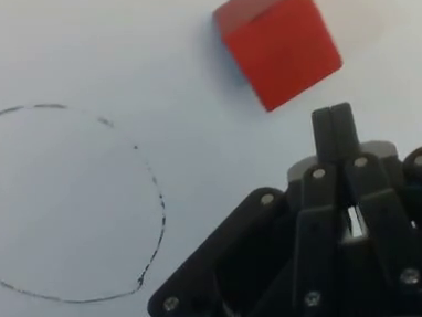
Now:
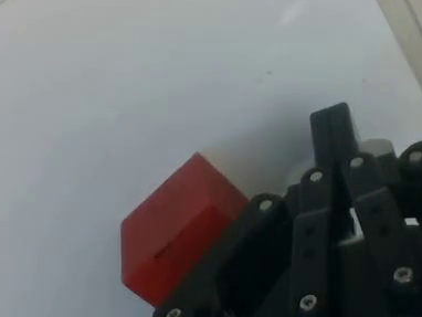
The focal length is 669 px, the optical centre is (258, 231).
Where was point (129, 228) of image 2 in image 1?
[219, 13]
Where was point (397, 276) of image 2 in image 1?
moved
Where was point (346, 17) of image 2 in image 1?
out of view
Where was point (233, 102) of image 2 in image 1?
out of view
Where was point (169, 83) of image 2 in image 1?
out of view
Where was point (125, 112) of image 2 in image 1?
out of view
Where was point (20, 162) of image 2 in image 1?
out of view
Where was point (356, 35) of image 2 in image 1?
out of view
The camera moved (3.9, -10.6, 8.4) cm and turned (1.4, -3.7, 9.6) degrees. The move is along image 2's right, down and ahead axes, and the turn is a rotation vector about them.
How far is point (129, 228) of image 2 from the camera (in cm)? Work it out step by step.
In image 1: (219, 13)
Lens distortion: small
With the camera's turn undone = (219, 13) rotated by (-1.4, 3.7, -9.6) degrees = (228, 37)
Parallax in y = 37 - 228 = -191 px
Pixels from centre = 37 - 231 = -194 px
Depth = (focal length × move down - pixels from centre × move ahead) / parallax = (669 × (-10.6) - (-194) × 8.4) / (-191) = (-7091.4 - (-1629.6)) / (-191) = -5461.8 / (-191) = 28.6 cm
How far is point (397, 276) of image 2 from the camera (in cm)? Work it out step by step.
In image 1: it moved, so can't triangulate
Estimated depth ≈ 13.3 cm
